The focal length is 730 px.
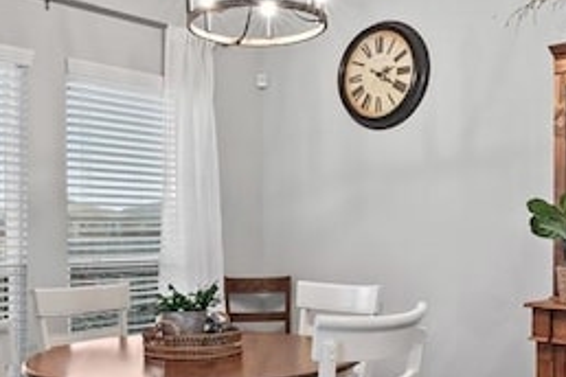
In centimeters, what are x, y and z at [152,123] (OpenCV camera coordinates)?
(-75, -37, 432)

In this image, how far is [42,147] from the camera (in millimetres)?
3799

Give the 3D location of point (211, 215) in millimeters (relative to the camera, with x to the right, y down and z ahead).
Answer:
(-427, 171, 4422)

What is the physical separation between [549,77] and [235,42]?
1638mm

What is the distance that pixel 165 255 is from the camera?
4.29 metres

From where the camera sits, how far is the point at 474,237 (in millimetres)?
3840

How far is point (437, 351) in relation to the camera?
3948mm

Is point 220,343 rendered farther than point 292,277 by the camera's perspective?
No

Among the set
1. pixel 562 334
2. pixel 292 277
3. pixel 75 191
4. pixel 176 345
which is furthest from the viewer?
pixel 292 277

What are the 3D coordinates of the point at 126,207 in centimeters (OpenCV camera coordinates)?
(-89, 11, 419)

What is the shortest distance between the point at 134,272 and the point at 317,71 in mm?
1678

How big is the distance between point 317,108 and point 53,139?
163 centimetres

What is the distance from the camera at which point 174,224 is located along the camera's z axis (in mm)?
4320

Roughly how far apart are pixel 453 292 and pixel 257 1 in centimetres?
204

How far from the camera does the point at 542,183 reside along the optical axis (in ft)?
11.8

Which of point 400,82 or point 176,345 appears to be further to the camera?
point 400,82

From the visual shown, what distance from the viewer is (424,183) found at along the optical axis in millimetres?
4079

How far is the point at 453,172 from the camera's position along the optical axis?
3.96 m

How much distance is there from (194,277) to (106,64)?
129 cm

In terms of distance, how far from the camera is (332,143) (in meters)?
4.56

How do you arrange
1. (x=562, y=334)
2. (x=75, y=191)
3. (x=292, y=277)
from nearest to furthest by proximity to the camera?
(x=562, y=334) < (x=75, y=191) < (x=292, y=277)

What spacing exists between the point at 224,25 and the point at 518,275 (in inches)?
97.1

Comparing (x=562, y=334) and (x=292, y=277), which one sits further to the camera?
(x=292, y=277)
